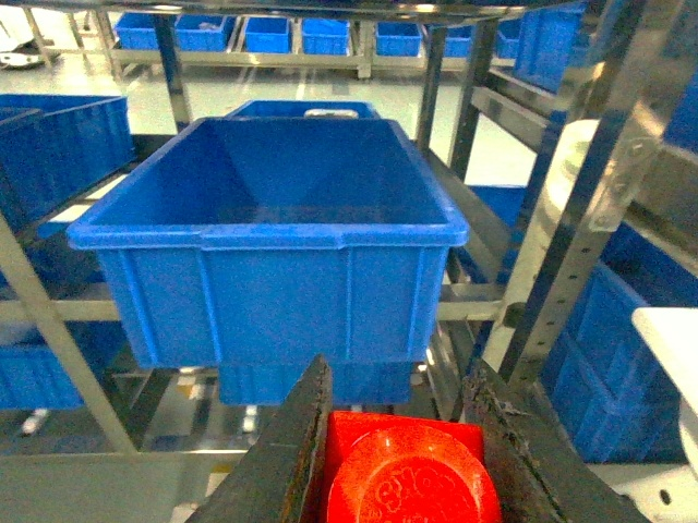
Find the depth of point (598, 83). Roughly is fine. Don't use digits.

forty-four centimetres

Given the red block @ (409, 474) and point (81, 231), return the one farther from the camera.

point (81, 231)

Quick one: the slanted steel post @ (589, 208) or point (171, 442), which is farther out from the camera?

point (171, 442)

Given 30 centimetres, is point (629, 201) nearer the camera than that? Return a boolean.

false

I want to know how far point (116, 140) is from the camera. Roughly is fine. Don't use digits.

one hundred nine centimetres

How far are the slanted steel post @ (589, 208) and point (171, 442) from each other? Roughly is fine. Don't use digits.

eighty-six centimetres

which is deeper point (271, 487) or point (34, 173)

point (34, 173)

